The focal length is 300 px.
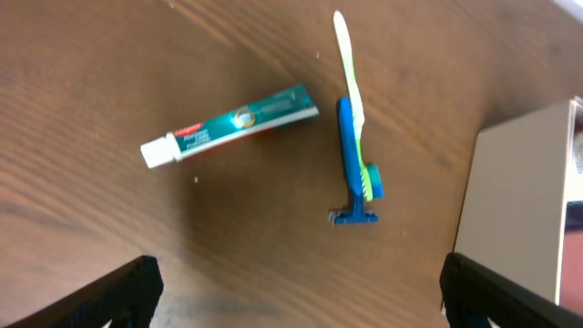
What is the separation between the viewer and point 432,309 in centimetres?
26.1

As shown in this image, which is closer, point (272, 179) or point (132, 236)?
point (132, 236)

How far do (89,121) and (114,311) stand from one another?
0.187 meters

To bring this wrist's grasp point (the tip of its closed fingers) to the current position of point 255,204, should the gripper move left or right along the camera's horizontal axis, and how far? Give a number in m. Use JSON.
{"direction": "left", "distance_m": 0.030}

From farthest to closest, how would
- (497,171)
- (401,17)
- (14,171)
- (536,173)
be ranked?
(401,17) → (497,171) → (536,173) → (14,171)

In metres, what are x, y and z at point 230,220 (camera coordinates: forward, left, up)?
(0.227, 0.049, -0.043)

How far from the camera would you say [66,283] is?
189 millimetres

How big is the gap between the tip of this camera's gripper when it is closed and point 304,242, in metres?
0.148

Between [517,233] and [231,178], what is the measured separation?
227 mm

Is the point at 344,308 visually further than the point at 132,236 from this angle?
Yes

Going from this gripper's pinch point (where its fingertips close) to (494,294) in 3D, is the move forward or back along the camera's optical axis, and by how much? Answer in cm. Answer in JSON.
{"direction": "back", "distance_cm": 2.5}

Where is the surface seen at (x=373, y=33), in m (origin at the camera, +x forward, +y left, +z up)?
(0.310, -0.084, 0.139)

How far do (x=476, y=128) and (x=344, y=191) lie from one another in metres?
0.181

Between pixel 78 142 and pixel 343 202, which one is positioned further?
pixel 343 202

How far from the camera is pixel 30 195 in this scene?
0.634 ft

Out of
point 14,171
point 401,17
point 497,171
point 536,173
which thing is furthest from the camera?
point 401,17

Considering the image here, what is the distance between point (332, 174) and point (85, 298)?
0.212 meters

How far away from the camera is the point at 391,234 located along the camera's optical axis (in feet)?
0.868

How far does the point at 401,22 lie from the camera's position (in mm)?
325

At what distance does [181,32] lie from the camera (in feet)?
0.814

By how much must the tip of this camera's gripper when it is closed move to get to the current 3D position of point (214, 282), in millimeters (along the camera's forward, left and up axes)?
(119, 57, -52)

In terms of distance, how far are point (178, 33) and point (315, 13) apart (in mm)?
134

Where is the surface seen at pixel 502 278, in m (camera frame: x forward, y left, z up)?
(0.074, -0.052, -0.029)

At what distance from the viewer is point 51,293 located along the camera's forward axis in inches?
7.30

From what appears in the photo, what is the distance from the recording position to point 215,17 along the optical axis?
260 mm

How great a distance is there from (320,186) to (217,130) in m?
0.097

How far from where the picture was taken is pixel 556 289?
0.615ft
